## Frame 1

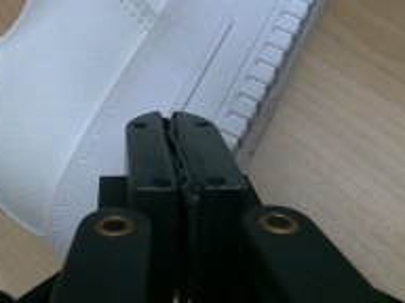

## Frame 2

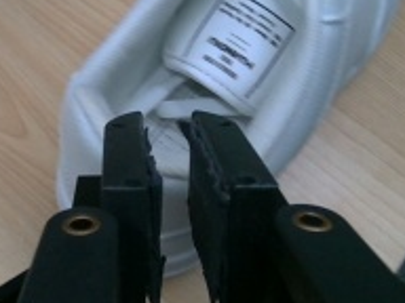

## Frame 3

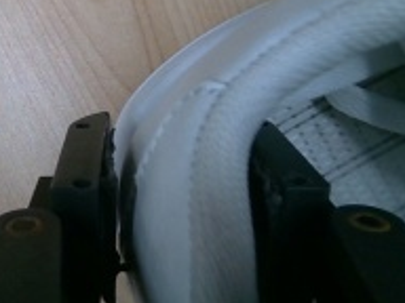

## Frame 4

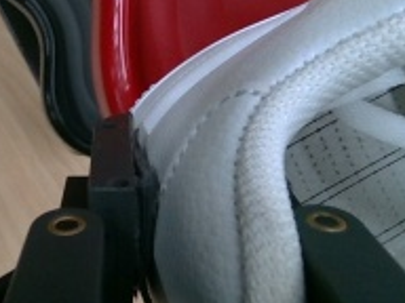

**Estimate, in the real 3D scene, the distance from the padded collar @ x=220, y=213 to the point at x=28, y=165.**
~439 millimetres.

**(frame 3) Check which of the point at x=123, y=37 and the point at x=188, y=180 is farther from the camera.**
The point at x=123, y=37.

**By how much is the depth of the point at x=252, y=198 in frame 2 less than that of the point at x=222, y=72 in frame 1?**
42 millimetres.

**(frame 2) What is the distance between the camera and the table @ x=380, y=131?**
~269 millimetres.

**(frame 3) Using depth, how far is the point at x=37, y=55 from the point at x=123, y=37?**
~29 millimetres.

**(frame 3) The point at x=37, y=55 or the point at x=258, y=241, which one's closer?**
The point at x=258, y=241.

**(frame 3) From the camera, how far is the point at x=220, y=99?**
~80 millimetres.

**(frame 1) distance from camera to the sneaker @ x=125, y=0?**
~124 millimetres.

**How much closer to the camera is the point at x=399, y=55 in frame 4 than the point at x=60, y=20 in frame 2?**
179 millimetres.

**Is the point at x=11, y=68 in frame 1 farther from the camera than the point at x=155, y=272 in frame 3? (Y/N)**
Y.

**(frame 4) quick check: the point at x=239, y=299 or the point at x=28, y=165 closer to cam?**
The point at x=239, y=299.

